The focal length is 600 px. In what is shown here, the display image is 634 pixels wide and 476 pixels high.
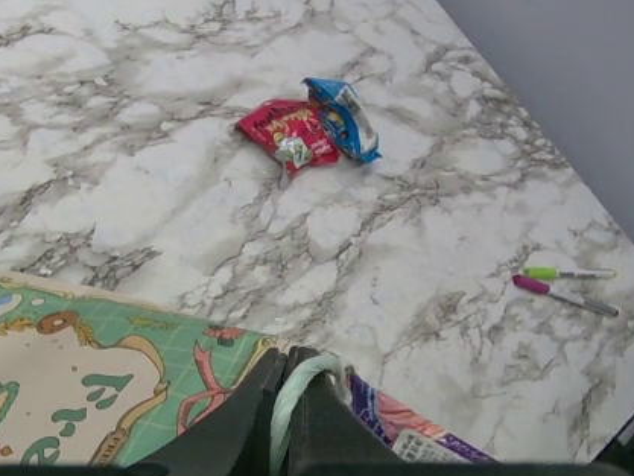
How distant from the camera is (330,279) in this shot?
55.5 centimetres

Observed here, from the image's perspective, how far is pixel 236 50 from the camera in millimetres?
657

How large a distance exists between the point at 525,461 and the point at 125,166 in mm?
451

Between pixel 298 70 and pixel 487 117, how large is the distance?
0.844 ft

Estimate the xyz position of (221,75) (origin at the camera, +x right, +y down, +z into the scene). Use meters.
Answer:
(-0.099, -0.167, 0.631)

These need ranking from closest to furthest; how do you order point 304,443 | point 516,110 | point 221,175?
point 304,443, point 221,175, point 516,110

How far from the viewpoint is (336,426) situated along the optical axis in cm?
9.1

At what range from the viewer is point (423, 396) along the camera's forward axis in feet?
1.734

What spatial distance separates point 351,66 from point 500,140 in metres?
0.210

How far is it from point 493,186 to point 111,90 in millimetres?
432

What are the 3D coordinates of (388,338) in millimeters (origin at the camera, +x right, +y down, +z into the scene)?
(66, 93, 545)

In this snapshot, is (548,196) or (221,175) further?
(548,196)

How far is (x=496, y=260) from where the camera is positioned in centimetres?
65.0

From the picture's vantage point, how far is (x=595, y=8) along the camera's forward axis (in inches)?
29.40

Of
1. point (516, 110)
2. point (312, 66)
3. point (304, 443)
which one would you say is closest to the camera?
point (304, 443)

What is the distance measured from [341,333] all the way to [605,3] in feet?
1.750

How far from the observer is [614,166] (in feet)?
2.598

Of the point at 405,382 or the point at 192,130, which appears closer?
the point at 405,382

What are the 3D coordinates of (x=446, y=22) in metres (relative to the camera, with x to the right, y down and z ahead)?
(0.178, -0.296, 0.845)

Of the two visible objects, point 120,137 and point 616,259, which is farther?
point 616,259

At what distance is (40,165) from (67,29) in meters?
0.162

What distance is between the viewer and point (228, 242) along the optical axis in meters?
0.532

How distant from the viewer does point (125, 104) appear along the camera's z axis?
565mm
